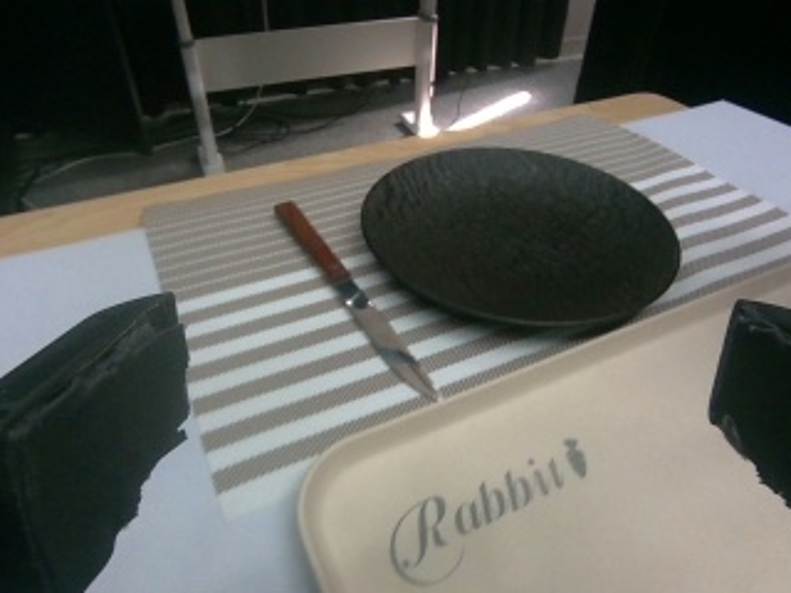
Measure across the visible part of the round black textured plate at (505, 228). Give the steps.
True size ≈ 20.2 cm
Opposite edges: (365, 206), (675, 268)
Size in the image = √((675 − 365)² + (268 − 206)²) = 316 px
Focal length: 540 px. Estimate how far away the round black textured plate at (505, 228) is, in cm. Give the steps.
Distance from the camera = focal length × true size / size in the image = 540 × 20.2 / 316 = 34.5 cm
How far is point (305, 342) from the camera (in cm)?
30.2
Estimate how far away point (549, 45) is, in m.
2.562
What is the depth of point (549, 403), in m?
0.269
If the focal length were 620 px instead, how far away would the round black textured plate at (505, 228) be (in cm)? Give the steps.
Distance from the camera = focal length × true size / size in the image = 620 × 20.2 / 316 = 39.6 cm
